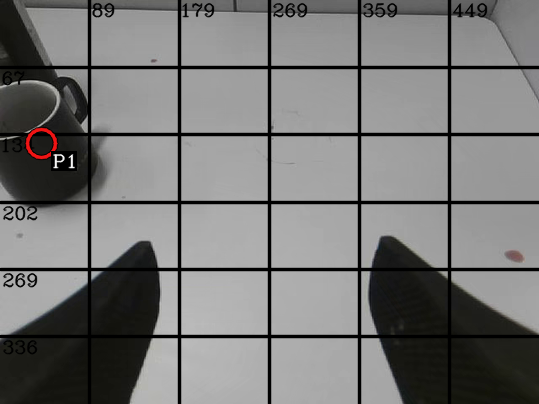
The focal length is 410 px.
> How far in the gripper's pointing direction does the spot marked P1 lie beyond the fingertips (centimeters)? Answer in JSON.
{"estimate_cm": 23.8}
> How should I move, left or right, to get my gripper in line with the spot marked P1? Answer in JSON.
{"estimate": "left"}
